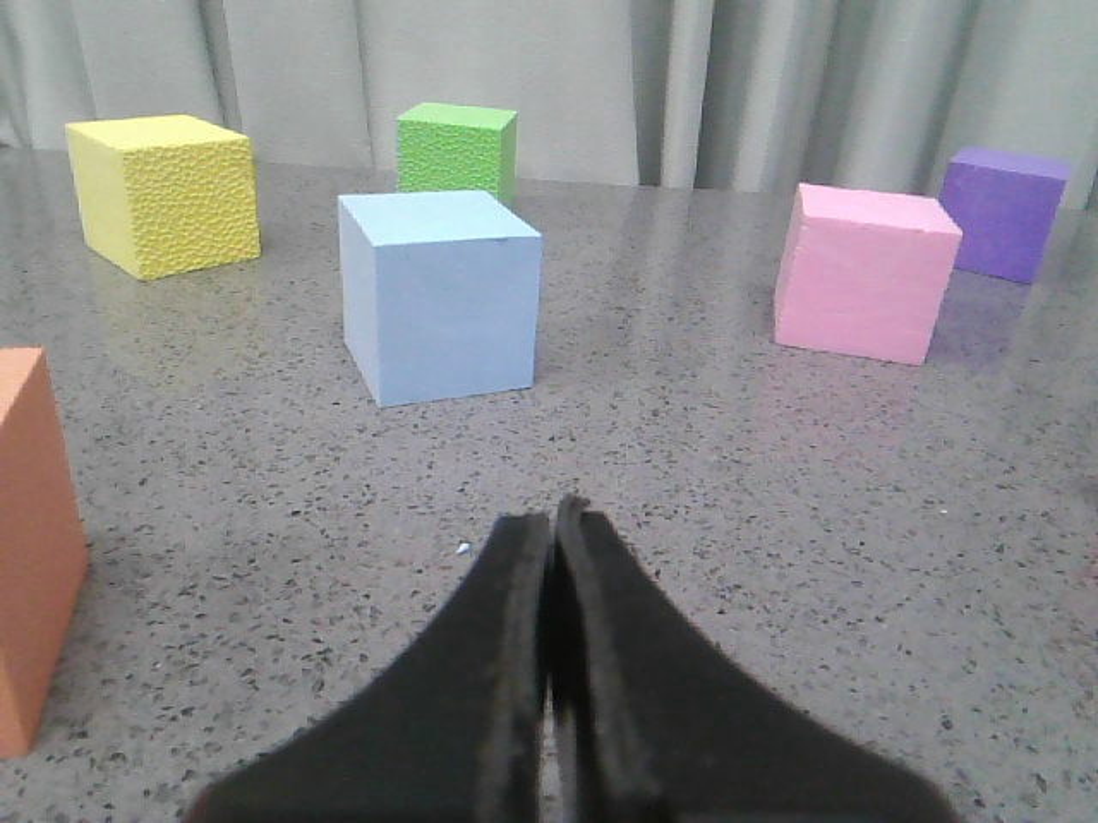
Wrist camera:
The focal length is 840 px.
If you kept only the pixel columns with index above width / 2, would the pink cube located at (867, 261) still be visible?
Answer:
yes
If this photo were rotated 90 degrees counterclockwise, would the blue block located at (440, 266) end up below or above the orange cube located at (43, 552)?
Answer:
above
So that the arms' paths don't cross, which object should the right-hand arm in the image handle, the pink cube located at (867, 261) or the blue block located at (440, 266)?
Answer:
the pink cube
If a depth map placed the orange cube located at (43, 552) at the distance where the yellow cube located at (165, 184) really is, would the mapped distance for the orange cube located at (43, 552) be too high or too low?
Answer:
too high
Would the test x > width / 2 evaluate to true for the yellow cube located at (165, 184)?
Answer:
no
